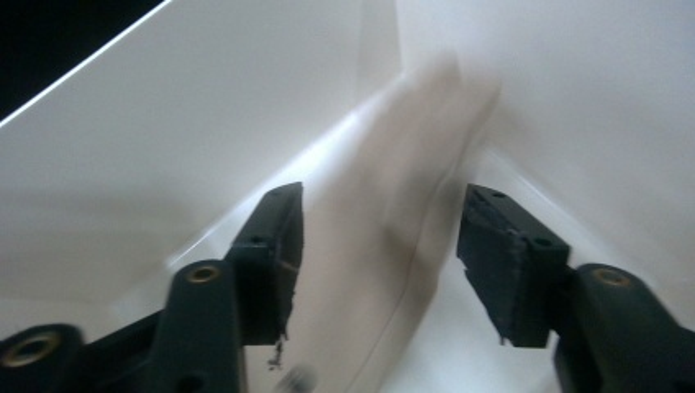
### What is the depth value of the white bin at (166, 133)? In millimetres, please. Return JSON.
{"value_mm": 181}

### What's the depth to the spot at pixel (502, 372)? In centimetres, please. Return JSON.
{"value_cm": 18.8}

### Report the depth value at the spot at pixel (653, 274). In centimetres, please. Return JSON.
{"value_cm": 18.5}

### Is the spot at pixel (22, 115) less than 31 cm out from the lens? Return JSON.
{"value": true}

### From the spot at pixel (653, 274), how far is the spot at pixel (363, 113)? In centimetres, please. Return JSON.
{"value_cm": 19.4}

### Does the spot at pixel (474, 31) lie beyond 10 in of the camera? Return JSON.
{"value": false}

